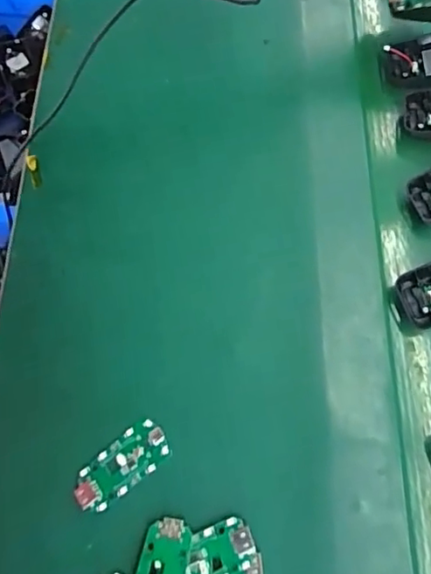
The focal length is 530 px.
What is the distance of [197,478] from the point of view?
39.9 cm

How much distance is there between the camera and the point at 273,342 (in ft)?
1.373

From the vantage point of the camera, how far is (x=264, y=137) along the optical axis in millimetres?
460

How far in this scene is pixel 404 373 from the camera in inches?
16.04

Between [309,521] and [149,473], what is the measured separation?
0.365ft

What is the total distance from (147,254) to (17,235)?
107mm

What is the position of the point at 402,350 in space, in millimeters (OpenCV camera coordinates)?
(145, 45, 411)

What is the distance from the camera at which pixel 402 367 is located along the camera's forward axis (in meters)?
0.409

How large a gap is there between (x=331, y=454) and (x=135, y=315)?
17.6cm

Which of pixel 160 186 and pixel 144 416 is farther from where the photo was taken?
pixel 160 186

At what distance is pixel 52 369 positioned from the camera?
43.2 centimetres

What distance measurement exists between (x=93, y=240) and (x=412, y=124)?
0.291 metres

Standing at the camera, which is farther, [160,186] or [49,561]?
[160,186]

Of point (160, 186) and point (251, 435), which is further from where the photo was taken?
point (160, 186)

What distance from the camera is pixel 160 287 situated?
17.39 inches

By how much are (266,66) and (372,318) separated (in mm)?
247

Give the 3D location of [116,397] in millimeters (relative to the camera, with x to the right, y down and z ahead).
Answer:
(-68, 73, 420)

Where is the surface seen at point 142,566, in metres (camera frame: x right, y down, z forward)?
(-0.041, 0.165, 0.383)

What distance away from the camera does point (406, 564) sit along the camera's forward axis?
37.6 cm

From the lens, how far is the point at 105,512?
40.0 centimetres

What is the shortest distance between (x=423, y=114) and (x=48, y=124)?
1.094ft
